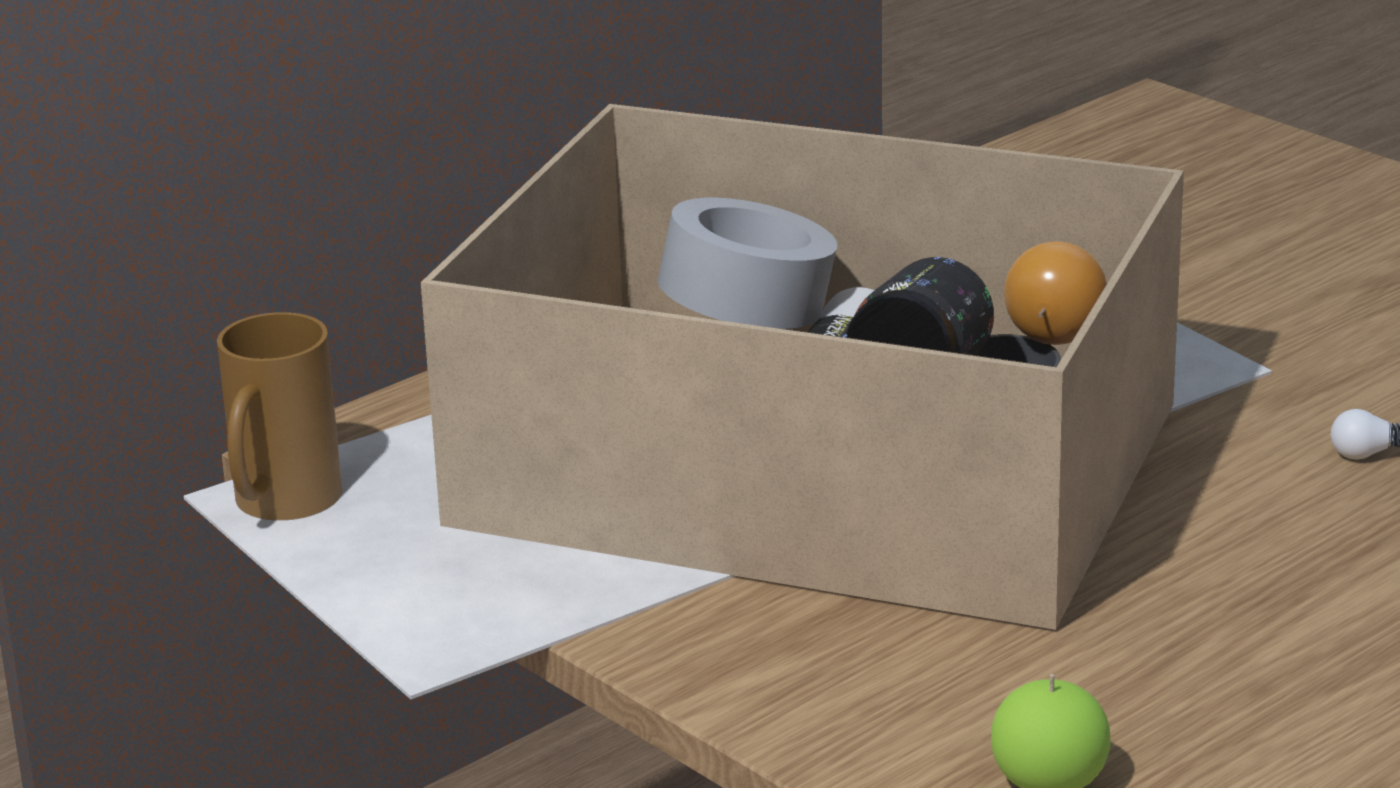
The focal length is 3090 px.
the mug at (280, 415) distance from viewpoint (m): 1.93
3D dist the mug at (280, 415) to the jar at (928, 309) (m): 0.41
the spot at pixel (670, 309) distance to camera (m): 2.17
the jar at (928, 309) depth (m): 1.83
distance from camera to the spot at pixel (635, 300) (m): 2.18
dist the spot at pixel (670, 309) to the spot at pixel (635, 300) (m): 0.03
